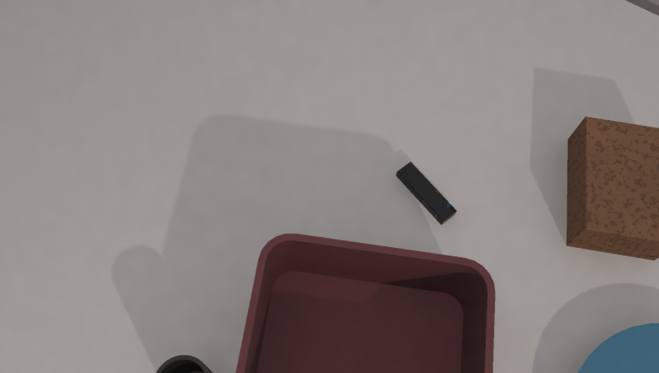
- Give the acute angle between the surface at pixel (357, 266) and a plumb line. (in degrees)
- Approximately 0°
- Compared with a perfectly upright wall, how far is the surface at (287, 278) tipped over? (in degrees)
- Approximately 90°
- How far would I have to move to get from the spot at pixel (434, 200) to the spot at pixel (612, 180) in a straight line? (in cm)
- Approximately 14.5 centimetres
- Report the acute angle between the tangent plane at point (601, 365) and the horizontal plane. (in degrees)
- Approximately 31°
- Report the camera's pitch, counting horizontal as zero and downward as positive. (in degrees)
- Approximately 66°
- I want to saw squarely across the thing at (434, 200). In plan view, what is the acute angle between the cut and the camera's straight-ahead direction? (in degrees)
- Approximately 51°
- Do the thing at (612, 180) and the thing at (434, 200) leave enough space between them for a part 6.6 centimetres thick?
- Yes
